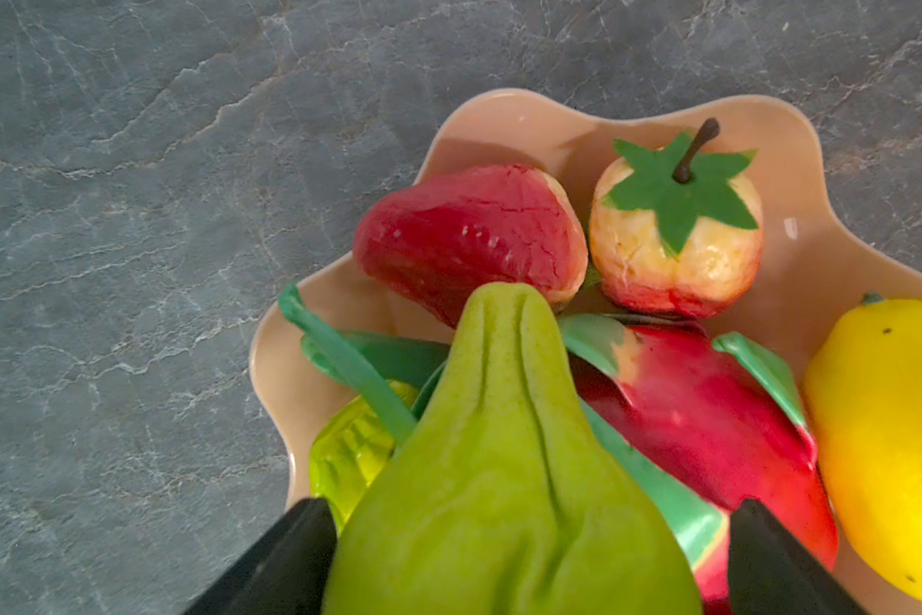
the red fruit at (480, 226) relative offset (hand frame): left 1.1 cm, up 3.4 cm, forward 6.0 cm
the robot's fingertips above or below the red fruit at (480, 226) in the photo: below
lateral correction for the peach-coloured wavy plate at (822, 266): right 11.3 cm
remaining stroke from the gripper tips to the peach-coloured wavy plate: 10.0 cm
